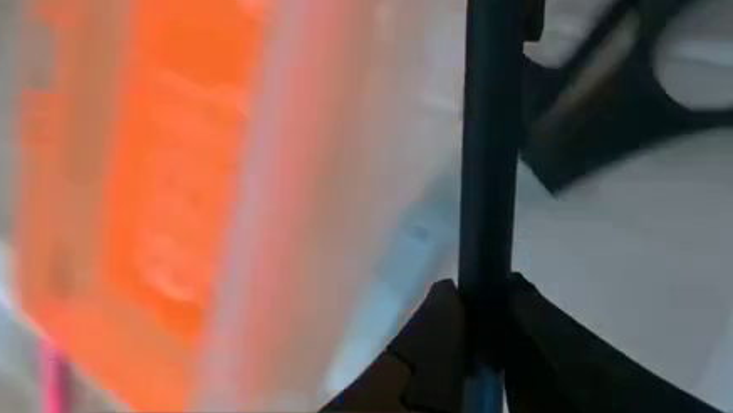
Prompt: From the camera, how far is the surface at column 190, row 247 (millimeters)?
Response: 219 mm.

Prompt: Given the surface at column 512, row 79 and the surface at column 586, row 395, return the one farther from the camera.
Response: The surface at column 512, row 79.

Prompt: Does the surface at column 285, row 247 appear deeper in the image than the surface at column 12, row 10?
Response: No.

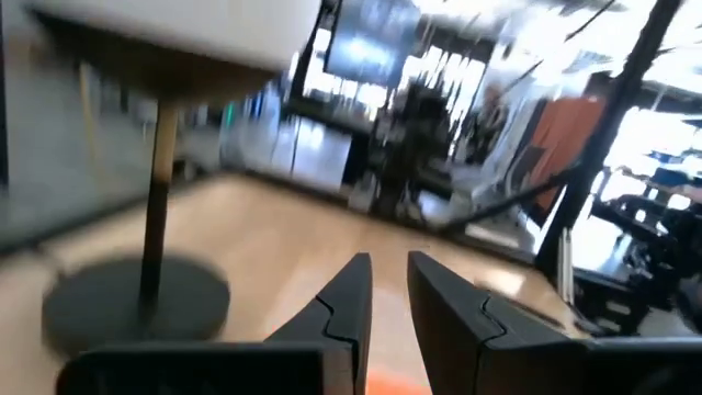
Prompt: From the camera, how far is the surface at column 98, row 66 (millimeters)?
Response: 216 mm.

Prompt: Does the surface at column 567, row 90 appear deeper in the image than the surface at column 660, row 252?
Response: Yes.

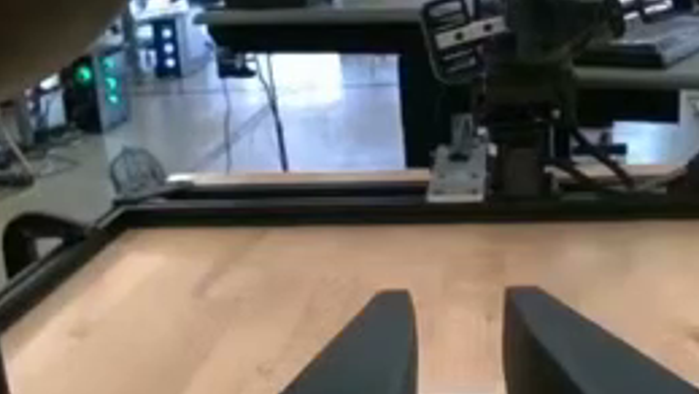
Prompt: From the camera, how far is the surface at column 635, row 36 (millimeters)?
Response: 1142 mm.

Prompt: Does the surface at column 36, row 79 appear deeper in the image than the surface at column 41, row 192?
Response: No.

